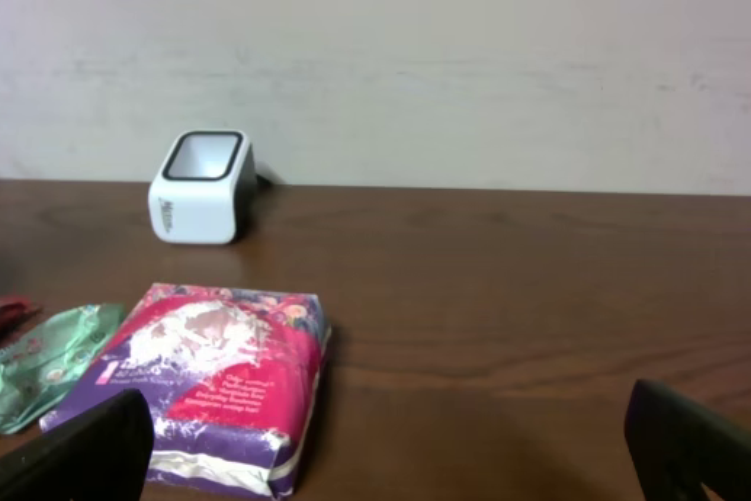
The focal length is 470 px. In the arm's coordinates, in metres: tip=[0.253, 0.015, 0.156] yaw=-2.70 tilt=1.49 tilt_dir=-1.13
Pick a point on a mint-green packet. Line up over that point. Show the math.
Mint-green packet: at (28, 373)
Spot straight below the gripper: below the picture
Error right in the picture ≈ -0.223 m
Error up in the picture ≈ 0.152 m
Picture right, in the arm's axes = (cos(yaw), sin(yaw)) = (cos(-2.70), sin(-2.70)) = (-0.904, -0.427)
Picture up, in the arm's axes = (-sin(yaw), cos(yaw)) = (0.427, -0.904)
Move = error right × picture right + error up × picture up = -0.223 × (-0.904, -0.427) + 0.152 × (0.427, -0.904) = (0.266, -0.042) m
Target = tip + move = (0.253, 0.015) + (0.266, -0.042) = (0.519, -0.027) m
Length of the move = √(0.266² + (-0.042)²) = 0.269 m
Lined up already (within 0.02 m)? 0.269 ≥ 0.02, so no
